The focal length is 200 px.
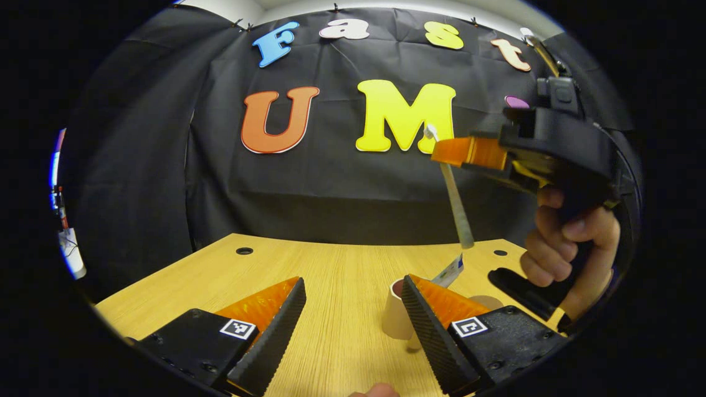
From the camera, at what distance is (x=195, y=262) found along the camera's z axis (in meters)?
0.358

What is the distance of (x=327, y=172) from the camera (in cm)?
58.2

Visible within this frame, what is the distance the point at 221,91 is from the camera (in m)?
0.536

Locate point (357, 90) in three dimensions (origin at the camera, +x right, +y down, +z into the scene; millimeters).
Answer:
(13, -396, 554)

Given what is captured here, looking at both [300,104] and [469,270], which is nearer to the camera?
[469,270]

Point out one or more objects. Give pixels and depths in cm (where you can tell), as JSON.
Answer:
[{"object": "wooden table", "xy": [333, 268], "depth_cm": 43.8}, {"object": "toothpaste", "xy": [449, 272]}, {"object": "pale toothbrush", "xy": [457, 206]}, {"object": "beige cup", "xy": [394, 318], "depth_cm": 21.5}, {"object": "tan round disc", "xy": [488, 301]}]

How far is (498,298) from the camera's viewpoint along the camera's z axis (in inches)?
10.83

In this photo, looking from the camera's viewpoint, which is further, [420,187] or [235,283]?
[420,187]

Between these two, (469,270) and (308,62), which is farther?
(308,62)

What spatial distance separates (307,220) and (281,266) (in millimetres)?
207

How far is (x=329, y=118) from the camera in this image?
22.52 inches

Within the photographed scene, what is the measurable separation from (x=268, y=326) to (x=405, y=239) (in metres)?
0.575

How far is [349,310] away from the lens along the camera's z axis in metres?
0.288

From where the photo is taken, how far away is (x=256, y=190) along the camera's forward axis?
589 mm

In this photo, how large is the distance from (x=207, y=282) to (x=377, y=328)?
343 millimetres

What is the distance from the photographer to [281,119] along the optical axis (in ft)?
1.909

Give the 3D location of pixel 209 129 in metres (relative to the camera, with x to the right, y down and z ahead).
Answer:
(-0.513, -0.275, 0.532)

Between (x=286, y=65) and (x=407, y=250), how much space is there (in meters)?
0.870
